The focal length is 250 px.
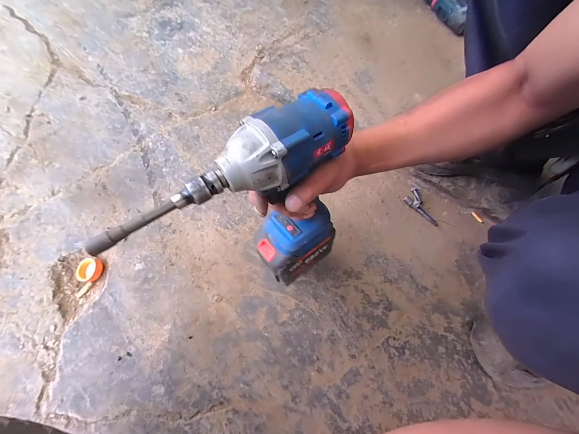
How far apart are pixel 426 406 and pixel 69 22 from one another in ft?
4.010

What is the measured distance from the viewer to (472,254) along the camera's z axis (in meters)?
0.509

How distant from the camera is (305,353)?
0.428m

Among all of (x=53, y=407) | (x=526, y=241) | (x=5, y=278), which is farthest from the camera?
(x=5, y=278)

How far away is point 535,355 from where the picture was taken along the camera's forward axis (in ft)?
0.628

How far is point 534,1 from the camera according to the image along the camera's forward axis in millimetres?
270

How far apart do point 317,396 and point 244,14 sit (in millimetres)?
950

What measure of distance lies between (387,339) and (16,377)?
0.620 meters

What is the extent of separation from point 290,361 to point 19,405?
427mm

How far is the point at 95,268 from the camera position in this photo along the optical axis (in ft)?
1.540

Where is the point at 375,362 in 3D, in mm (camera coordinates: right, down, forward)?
(148, 249, 428)

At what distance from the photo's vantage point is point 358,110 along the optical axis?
587 mm

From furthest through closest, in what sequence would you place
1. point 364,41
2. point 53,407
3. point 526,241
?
1. point 364,41
2. point 53,407
3. point 526,241

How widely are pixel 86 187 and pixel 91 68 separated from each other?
1.113ft

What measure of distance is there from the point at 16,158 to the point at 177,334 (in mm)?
542

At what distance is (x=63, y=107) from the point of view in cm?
59.6

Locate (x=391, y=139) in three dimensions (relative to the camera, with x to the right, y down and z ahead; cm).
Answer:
(12.3, -9.4, 30.0)

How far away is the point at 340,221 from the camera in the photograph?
0.527 metres

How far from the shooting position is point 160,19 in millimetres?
711

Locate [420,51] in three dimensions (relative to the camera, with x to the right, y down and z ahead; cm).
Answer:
(33.8, -42.8, 64.4)

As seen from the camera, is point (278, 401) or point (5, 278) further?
point (5, 278)

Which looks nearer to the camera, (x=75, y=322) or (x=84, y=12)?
(x=75, y=322)

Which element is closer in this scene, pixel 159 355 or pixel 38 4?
pixel 159 355
